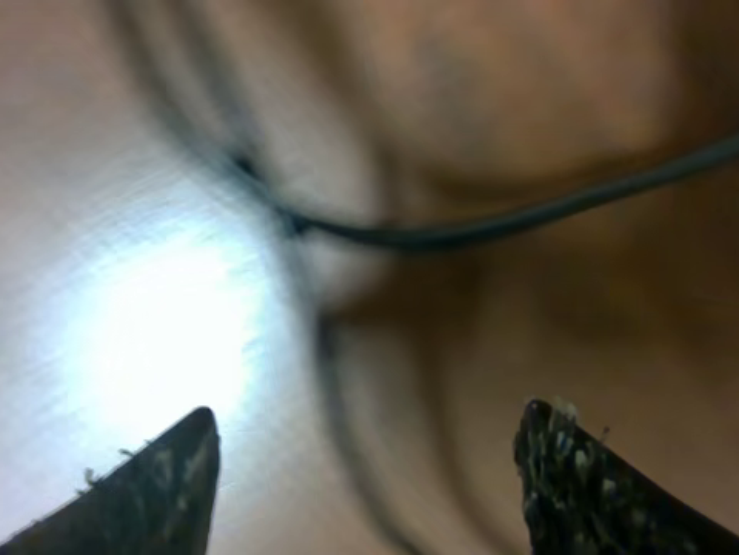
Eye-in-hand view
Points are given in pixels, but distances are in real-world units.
Input: What is the direct line distance between pixel 479,191 and pixel 708,144?
Output: 4.9 centimeters.
Input: What is the direct line distance between pixel 76,191 and pixel 725,298?
Output: 15.6 centimeters.
Input: What is the direct line distance between pixel 40,398 and pixel 721,441?
Output: 17.7 centimeters.
Input: Looking at this photo, what's the depth of pixel 76,191?
Output: 12.1 centimeters.
Input: How far does the camera sit from pixel 40,398?
Output: 13.5 centimeters.
Input: Depth to pixel 417,526, please.
Output: 13.4 centimeters.
Input: i need the depth for pixel 725,298
Output: 11.5 centimeters.
